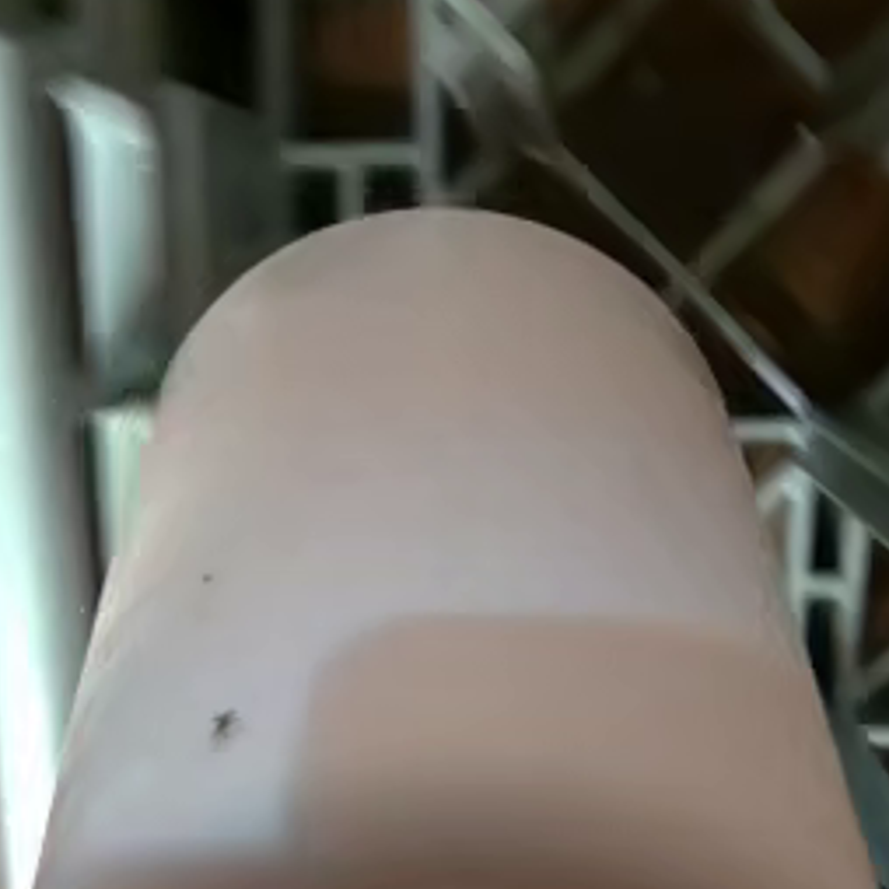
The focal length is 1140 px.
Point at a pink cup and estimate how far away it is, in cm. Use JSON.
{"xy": [456, 712], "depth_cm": 6.5}
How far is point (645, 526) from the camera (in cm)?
8.2
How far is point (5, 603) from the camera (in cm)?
13.3
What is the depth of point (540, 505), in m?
0.081
